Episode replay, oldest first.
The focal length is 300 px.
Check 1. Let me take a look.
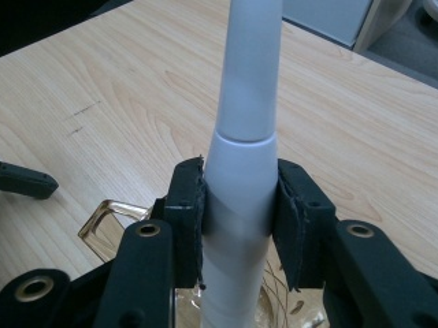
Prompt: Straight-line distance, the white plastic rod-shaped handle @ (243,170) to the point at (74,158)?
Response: approx 8 inches

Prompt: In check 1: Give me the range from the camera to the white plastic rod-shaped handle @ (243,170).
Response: The white plastic rod-shaped handle @ (243,170) sits about 3 inches away.

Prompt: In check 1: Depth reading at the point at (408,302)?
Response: It's about 2 inches away.

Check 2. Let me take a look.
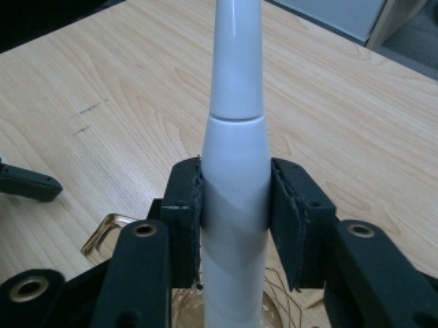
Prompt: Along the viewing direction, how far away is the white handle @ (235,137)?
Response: Depth: 3 inches.

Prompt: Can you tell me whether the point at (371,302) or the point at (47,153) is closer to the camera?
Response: It's the point at (371,302).

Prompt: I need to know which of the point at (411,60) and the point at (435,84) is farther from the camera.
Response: the point at (411,60)

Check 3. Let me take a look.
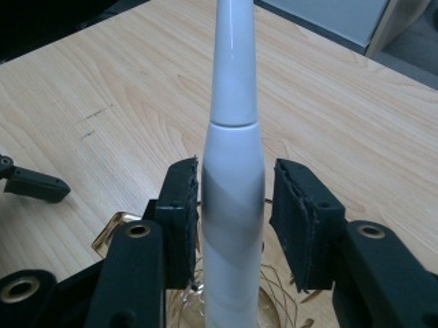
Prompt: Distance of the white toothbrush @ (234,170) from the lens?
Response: 3 inches.

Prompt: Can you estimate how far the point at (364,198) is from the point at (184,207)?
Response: They're about 8 inches apart.

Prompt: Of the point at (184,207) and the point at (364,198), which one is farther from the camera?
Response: Farther: the point at (364,198)

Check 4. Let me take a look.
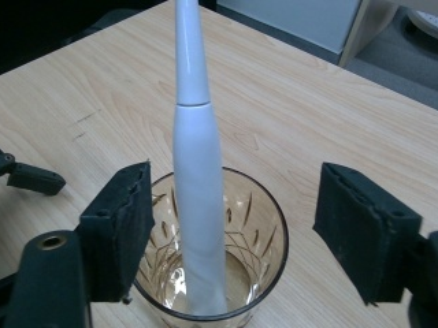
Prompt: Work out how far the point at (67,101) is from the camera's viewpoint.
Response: It's roughly 13 inches from the lens.

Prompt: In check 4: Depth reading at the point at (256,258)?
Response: Roughly 8 inches.

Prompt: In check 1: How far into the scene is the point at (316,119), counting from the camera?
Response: It's about 11 inches away.

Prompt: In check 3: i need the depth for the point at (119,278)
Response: Depth: 2 inches.

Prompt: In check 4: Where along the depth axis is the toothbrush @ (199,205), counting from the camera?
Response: Estimated at 6 inches.

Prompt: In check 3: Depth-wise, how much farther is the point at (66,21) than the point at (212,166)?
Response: 48 inches farther.

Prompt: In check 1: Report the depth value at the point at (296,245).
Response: Roughly 3 inches from the viewpoint.

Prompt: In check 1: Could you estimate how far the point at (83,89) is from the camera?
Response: 12 inches.

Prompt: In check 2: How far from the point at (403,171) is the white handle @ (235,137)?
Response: Looks like 9 inches.

